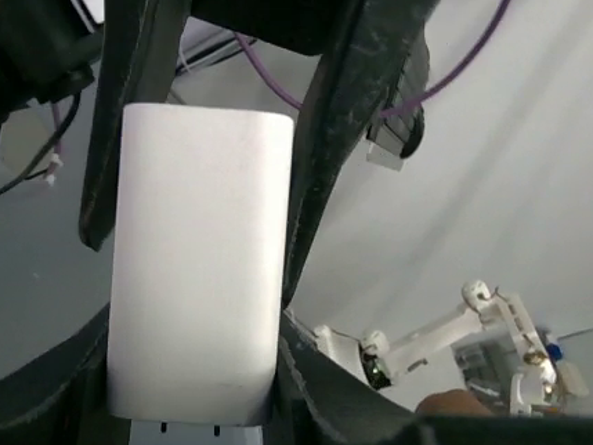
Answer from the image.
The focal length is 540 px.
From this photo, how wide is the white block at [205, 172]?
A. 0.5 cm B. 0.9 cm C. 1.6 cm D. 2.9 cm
D
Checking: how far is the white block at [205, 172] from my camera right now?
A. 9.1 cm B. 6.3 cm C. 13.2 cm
A
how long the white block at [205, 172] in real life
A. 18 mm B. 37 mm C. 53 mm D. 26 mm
C
